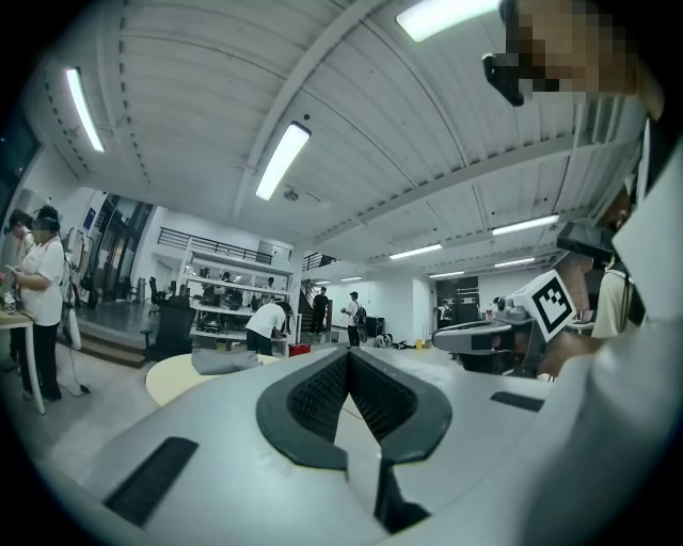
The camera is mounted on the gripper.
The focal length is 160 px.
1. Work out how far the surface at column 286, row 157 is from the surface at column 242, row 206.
175.5 centimeters.
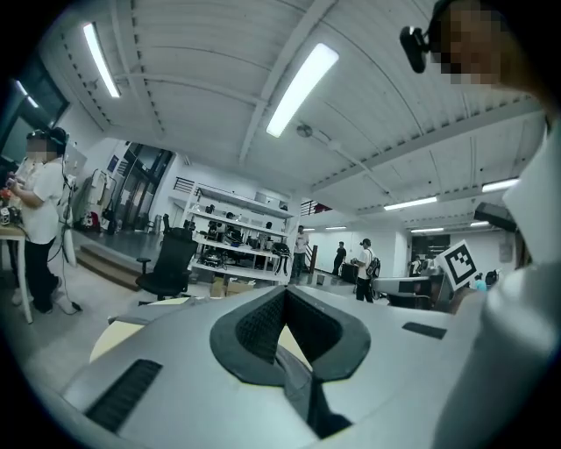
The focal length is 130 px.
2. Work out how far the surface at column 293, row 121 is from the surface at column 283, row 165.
112.1 centimeters.
